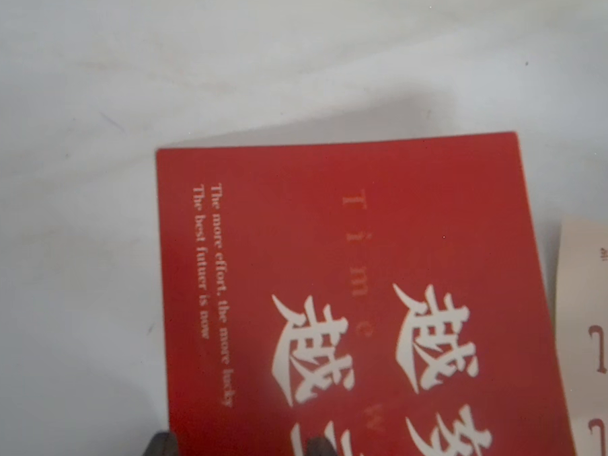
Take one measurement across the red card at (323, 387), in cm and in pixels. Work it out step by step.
Physical span ≈ 9.8 cm
Opposite edges: (169, 395), (560, 376)
Span in the image = √((560 - 169)² + (395 - 376)²) = 391 px
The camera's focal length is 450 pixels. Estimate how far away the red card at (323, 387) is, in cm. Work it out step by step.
Depth = focal length × physical span / span in the image = 450 × 9.8 / 391 = 11.3 cm
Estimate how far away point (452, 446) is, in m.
0.107
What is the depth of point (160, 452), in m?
0.087
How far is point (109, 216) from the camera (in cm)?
10.0
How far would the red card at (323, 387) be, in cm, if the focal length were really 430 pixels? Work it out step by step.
Depth = focal length × physical span / span in the image = 430 × 9.8 / 391 = 10.8 cm
